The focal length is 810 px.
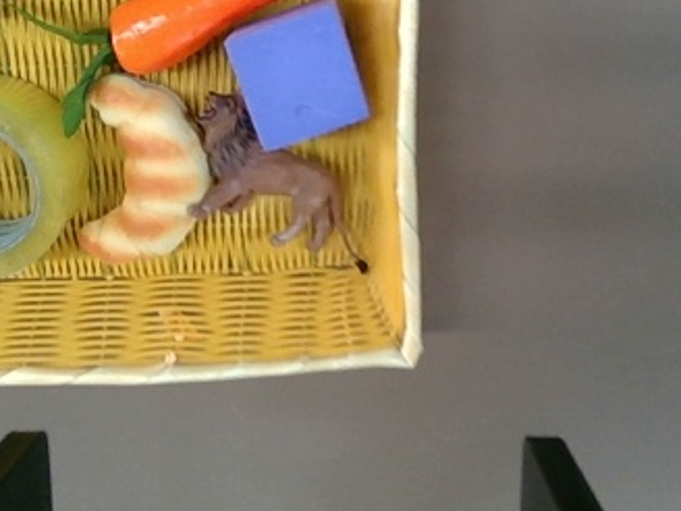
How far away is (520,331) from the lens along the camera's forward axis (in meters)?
0.544

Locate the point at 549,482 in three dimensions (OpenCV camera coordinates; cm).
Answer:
(3.4, 3.6, 13.3)

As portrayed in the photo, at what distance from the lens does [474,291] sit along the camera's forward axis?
1.745 feet

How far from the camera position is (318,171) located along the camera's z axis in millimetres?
466

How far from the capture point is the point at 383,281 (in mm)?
484

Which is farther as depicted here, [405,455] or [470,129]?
[405,455]

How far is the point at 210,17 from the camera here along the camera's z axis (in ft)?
1.378

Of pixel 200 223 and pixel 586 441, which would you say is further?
pixel 586 441

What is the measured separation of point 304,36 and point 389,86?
2.11 inches

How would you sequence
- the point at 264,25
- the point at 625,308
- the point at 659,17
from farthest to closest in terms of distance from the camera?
1. the point at 625,308
2. the point at 659,17
3. the point at 264,25

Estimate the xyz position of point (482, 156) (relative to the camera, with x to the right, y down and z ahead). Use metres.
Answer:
(0.088, -0.061, 0.491)

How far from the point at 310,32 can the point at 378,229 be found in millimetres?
131

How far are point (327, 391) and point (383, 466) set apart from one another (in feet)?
0.243

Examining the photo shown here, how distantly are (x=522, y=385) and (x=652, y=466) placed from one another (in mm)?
120

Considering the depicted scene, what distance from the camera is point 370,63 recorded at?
1.436ft

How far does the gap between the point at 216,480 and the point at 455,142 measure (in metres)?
0.303

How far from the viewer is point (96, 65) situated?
1.456 ft

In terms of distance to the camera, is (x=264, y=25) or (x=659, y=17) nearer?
(x=264, y=25)

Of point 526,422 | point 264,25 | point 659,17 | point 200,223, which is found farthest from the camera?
point 526,422

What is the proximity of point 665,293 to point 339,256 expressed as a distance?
21.7 centimetres

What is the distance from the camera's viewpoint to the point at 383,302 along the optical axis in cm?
48.9

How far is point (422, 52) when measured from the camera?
0.464 metres

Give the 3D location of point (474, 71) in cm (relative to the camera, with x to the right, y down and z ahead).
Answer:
(8.0, -10.9, 46.8)
